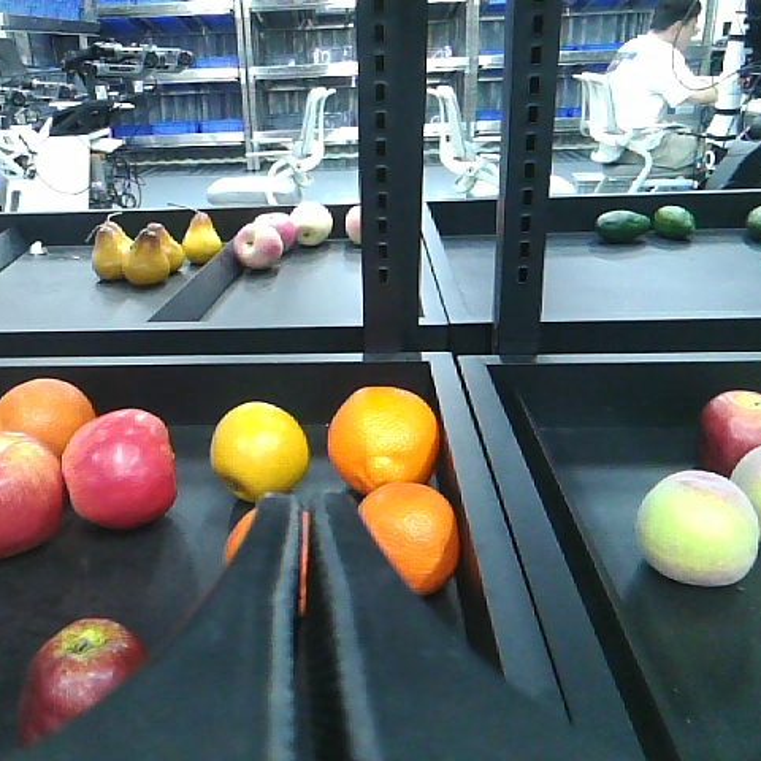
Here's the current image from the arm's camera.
[INFO] sideways alignment to the dark apple at x=92, y=653 (m; use signs: + is right): -0.10
[INFO] end effector to the dark apple at x=92, y=653 axial (m): 0.22
